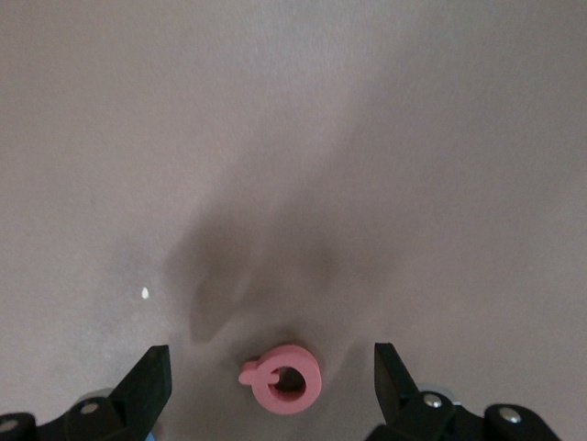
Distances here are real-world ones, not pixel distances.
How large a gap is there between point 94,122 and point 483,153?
171mm

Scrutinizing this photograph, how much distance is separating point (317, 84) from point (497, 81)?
0.256ft

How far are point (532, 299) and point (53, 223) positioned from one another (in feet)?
0.748

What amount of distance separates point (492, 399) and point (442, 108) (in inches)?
5.84

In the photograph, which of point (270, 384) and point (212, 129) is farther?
point (270, 384)

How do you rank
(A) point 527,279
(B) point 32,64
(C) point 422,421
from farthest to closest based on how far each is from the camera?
(A) point 527,279 → (B) point 32,64 → (C) point 422,421

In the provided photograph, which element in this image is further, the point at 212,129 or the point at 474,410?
the point at 474,410

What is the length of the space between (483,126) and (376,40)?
6.0 cm

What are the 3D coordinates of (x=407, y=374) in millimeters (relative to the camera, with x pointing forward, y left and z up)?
(121, -39, -52)

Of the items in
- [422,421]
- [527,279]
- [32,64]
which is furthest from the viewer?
[527,279]

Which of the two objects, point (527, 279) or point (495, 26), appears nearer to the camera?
point (495, 26)

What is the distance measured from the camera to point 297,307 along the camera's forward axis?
0.169 m

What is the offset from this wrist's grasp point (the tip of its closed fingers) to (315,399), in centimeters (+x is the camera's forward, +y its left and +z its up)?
(0.8, -2.0, -2.6)

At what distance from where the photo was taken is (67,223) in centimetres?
15.8

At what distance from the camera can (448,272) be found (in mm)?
168

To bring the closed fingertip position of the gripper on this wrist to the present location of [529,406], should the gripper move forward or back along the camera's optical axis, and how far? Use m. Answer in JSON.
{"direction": "forward", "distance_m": 0.019}

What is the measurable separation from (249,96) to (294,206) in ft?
0.168

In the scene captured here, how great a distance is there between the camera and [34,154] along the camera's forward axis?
0.500 feet

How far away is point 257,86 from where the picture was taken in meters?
0.150

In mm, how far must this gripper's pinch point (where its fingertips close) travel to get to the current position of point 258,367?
13

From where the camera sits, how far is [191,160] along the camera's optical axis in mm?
155

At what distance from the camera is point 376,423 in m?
0.183

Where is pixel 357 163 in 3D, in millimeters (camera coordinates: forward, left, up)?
(157, -27, 26)

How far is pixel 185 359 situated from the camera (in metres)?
0.173

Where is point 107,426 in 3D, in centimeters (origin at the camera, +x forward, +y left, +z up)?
(9.5, 5.1, -5.6)

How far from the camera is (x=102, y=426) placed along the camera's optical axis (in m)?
0.096

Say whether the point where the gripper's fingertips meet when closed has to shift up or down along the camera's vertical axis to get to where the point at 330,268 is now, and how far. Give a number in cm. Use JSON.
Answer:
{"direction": "up", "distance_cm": 3.8}
